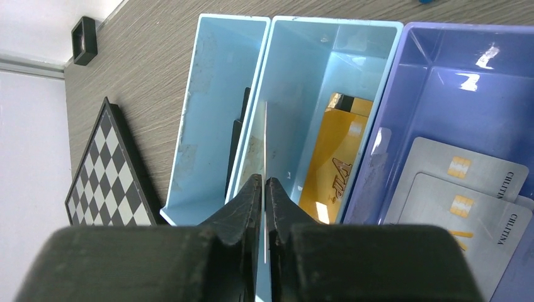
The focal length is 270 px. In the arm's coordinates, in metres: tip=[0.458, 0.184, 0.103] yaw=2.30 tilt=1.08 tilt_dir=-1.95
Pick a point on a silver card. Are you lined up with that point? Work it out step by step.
Silver card: pixel (484, 221)
Going straight down, the gripper lands at: (329, 176)
Gap right in the picture: about 0.093 m
Gap up in the picture: about -0.020 m
Picture right, in the arm's axes = (cos(yaw), sin(yaw)) = (cos(2.30), sin(2.30)) = (-0.666, 0.746)
Picture up, in the arm's axes = (-sin(yaw), cos(yaw)) = (-0.746, -0.666)
Move = gap right * picture right + gap up * picture up = 0.093 * (-0.666, 0.746) + (-0.020) * (-0.746, -0.666) = (-0.047, 0.083) m
Target = tip + move = (0.458, 0.184) + (-0.047, 0.083) = (0.411, 0.267) m
Length of the move = sqrt((-0.047)^2 + 0.083^2) = 0.095 m
Lined up (within 0.02 m)? 0.095 >= 0.02, so no
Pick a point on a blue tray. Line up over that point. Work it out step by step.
Blue tray: pixel (458, 99)
Going straight down, the gripper lands at: (329, 176)
Gap right in the picture: about 0.082 m
Gap up in the picture: about 0.049 m
Picture right, in the arm's axes = (cos(yaw), sin(yaw)) = (cos(2.30), sin(2.30)) = (-0.666, 0.746)
Picture up, in the arm's axes = (-sin(yaw), cos(yaw)) = (-0.746, -0.666)
Move = gap right * picture right + gap up * picture up = 0.082 * (-0.666, 0.746) + 0.049 * (-0.746, -0.666) = (-0.091, 0.029) m
Target = tip + move = (0.458, 0.184) + (-0.091, 0.029) = (0.367, 0.213) m
Length of the move = sqrt((-0.091)^2 + 0.029^2) = 0.096 m
Lined up before moving (within 0.02 m)? 0.096 >= 0.02, so no
